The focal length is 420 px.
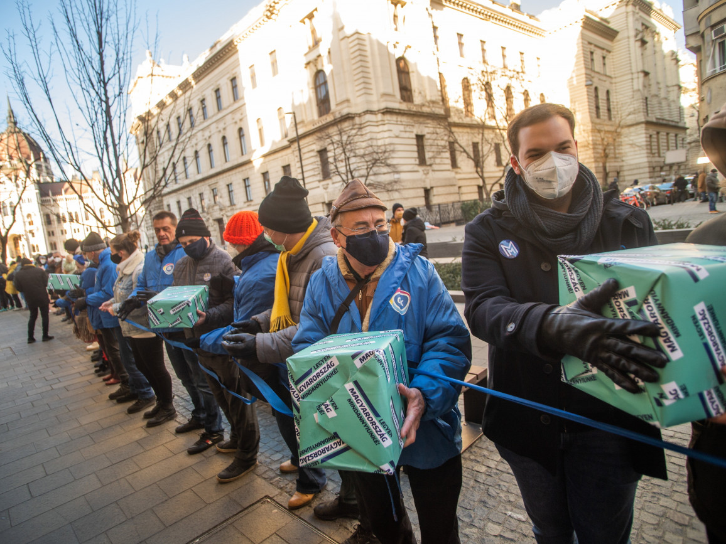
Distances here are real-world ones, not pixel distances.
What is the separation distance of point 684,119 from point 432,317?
74.8m

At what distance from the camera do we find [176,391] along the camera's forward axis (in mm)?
5845

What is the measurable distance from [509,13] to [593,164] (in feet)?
53.4

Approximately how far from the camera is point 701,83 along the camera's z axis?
23769mm

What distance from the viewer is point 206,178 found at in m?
43.3

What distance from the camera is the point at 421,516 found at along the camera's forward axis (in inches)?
79.6

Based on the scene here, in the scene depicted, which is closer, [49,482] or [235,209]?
[49,482]

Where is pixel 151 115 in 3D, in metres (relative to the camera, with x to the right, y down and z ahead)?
(-5.23, -3.86, 10.30)

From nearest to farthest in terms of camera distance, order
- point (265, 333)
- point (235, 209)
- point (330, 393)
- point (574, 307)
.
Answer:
point (574, 307), point (330, 393), point (265, 333), point (235, 209)

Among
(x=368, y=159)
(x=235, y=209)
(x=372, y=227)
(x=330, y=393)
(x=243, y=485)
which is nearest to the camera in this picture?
(x=330, y=393)

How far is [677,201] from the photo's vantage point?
28.3m

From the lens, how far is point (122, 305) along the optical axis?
4.16m

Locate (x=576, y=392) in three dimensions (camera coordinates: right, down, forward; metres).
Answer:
(0.79, 0.45, 1.59)

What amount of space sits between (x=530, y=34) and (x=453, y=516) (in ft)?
163

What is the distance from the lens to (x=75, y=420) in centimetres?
536

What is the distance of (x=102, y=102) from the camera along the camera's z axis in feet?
27.8

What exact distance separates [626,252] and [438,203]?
101ft

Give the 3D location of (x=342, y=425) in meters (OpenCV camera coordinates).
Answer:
(-0.07, 0.55, 1.50)

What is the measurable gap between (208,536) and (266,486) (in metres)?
0.59

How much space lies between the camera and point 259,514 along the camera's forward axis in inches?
121

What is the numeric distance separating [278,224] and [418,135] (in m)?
29.7

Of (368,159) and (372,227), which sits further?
(368,159)

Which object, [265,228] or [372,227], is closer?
[372,227]
